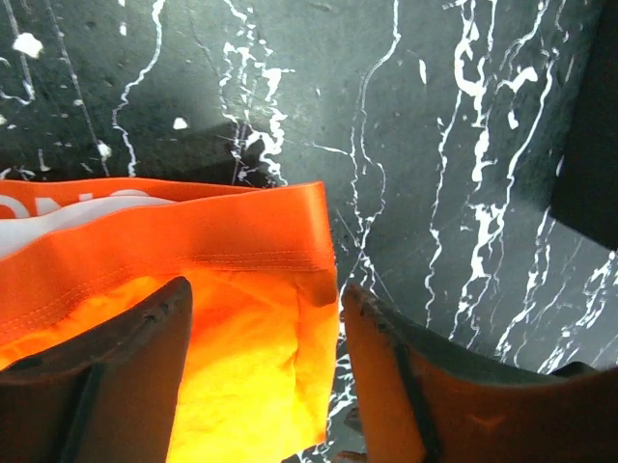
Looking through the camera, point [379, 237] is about 9 in away.
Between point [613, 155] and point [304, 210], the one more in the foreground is point [304, 210].
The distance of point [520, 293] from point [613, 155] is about 5 in.
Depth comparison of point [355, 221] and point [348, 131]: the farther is point [355, 221].
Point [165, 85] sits 5 in from the camera.
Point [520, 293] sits 13 in from the camera.
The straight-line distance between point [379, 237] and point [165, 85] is 5 in.
